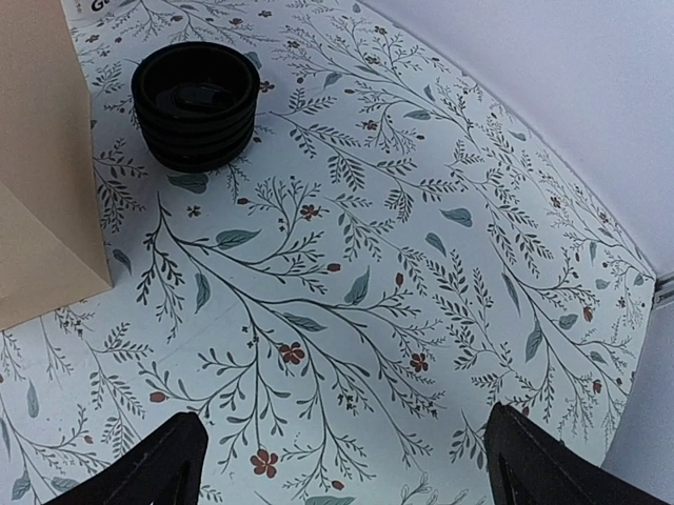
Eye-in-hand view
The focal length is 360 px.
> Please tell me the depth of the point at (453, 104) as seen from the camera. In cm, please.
36.6 cm.
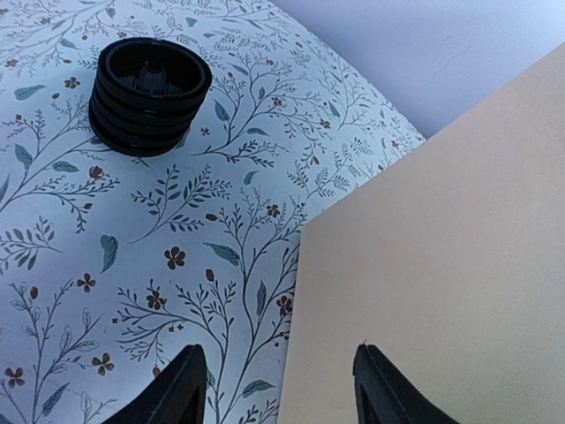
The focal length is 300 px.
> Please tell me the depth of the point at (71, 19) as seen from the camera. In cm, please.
25.8 cm.
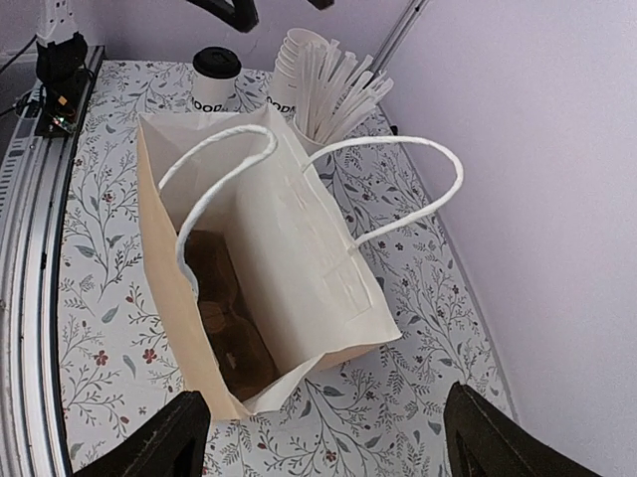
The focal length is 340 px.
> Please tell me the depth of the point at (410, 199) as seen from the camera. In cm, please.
71.1 cm.
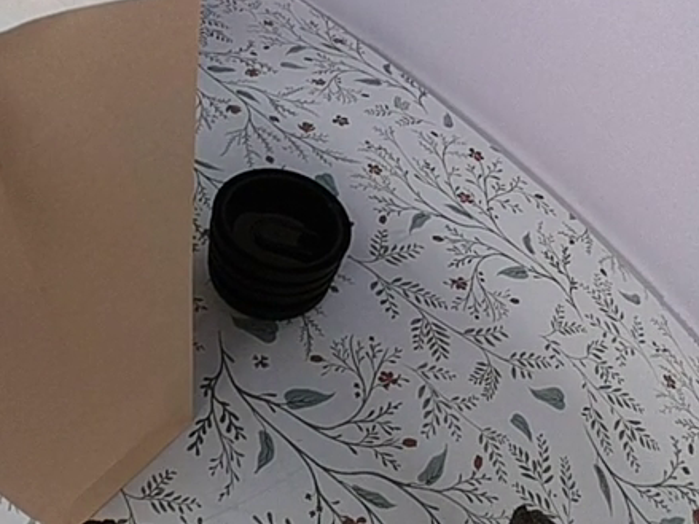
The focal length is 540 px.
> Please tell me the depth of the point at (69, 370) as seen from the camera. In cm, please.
16.7 cm.
